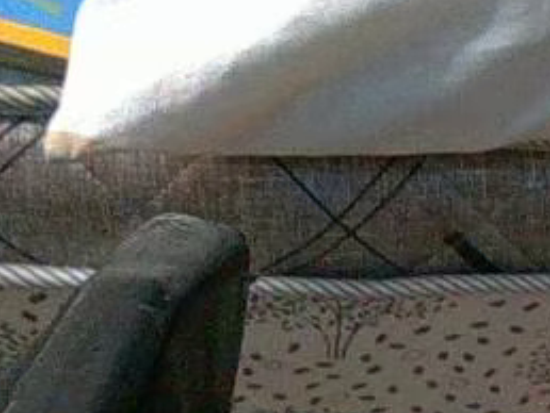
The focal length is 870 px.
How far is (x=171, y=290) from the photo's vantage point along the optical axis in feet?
0.261

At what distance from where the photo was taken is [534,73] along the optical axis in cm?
26.2

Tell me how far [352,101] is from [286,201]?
0.078 metres

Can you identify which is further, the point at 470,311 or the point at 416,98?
the point at 470,311

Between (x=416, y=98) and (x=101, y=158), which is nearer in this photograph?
(x=416, y=98)

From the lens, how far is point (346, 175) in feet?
1.061

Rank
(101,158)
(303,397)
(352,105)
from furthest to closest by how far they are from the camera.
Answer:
1. (303,397)
2. (101,158)
3. (352,105)

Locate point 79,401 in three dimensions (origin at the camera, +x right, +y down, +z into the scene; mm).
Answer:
(-14, 14, 66)

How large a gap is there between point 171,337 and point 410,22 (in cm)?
19.0

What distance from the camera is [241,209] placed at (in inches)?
13.17

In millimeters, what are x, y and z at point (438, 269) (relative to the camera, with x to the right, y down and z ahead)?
(68, 26, 356)

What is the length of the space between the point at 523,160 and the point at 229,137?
0.413 feet

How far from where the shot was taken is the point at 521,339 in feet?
1.306

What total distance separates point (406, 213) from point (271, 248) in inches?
2.14

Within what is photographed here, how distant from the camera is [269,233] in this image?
1.119 feet

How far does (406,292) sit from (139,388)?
0.989 feet

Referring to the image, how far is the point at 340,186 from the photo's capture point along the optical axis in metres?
0.327

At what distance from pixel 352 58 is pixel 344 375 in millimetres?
208

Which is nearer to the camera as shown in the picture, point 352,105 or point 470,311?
point 352,105

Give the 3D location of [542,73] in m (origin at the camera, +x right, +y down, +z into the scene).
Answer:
(0.084, -0.042, 0.262)

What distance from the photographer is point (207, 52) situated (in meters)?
0.252

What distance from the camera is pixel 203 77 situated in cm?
25.1

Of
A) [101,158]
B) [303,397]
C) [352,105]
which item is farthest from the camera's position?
[303,397]
